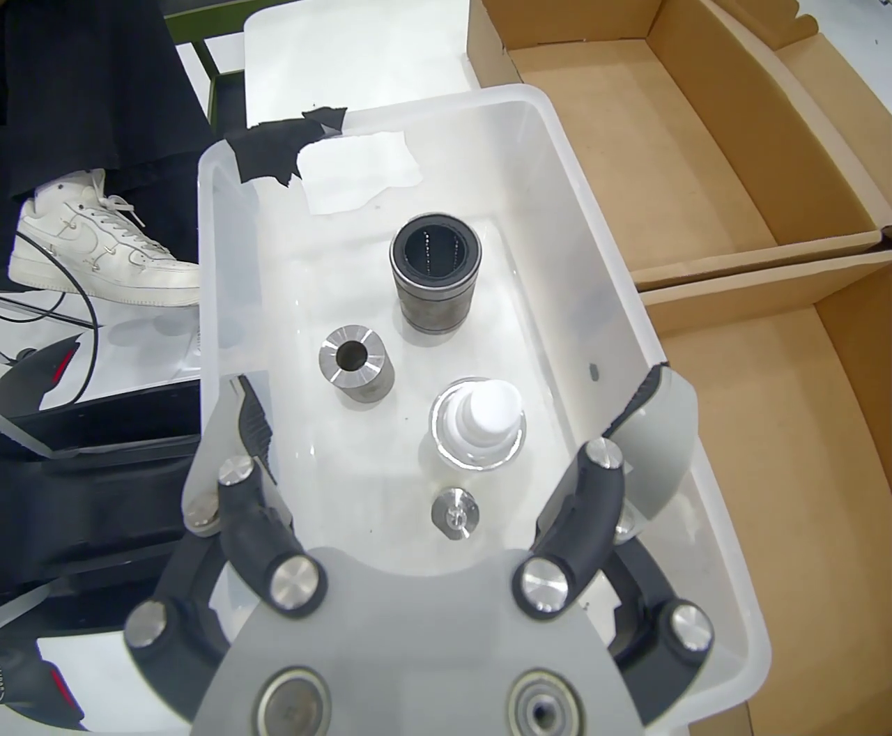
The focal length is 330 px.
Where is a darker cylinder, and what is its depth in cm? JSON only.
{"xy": [435, 254], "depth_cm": 21.1}
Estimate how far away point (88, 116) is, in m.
0.333
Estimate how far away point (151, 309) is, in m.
0.501
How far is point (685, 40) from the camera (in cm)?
29.2
